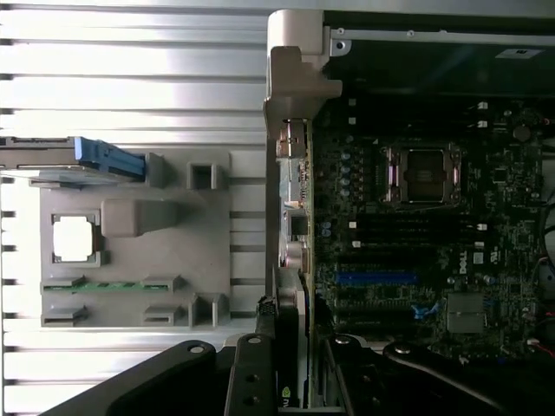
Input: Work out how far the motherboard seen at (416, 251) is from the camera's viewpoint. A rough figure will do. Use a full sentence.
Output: Looking through the camera, the motherboard seen at (416, 251) is about 39 cm away.
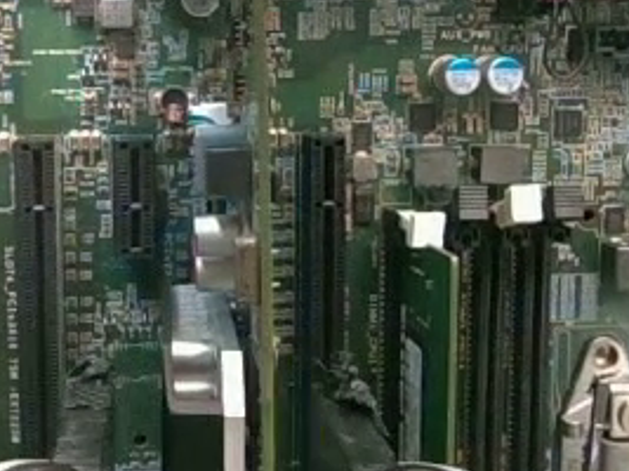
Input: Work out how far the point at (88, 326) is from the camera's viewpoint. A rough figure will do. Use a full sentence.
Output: Looking through the camera, the point at (88, 326) is about 21 cm away.
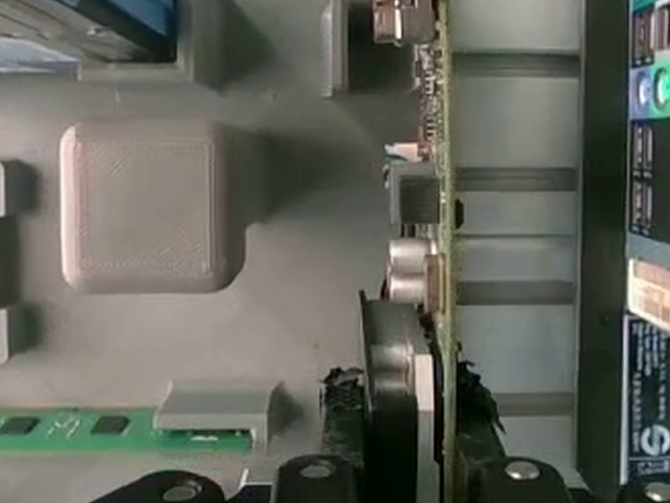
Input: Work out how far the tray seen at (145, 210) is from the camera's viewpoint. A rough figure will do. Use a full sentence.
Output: Looking through the camera, the tray seen at (145, 210) is about 13 cm away.
